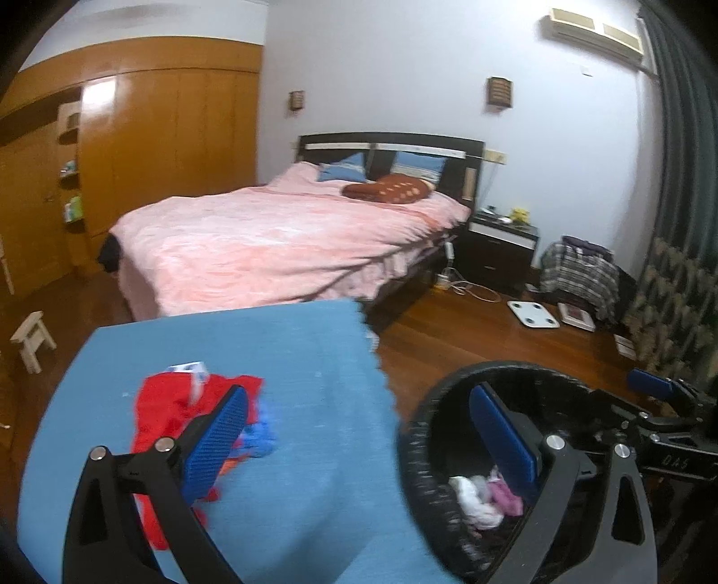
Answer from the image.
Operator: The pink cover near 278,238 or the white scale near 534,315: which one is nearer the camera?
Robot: the pink cover
